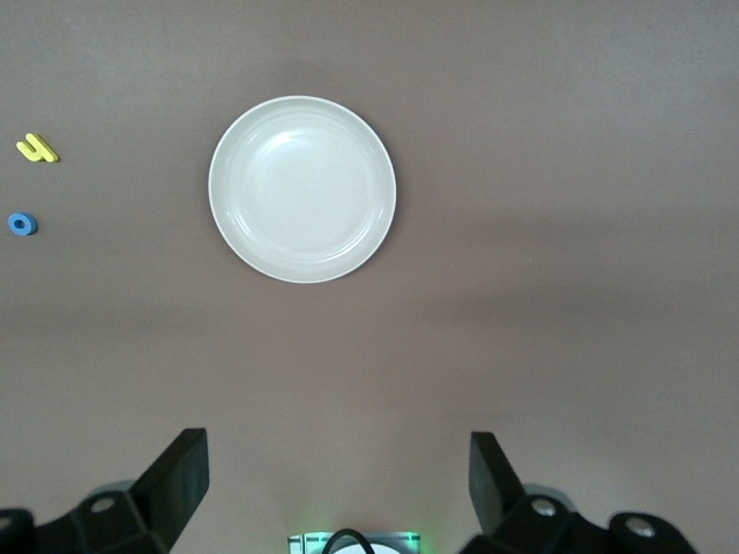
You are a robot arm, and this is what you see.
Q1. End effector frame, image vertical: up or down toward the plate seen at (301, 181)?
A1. up

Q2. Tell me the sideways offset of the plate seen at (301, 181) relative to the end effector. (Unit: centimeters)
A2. left by 6.3 centimetres

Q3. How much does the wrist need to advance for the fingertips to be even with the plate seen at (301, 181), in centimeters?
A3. 34.4 centimetres

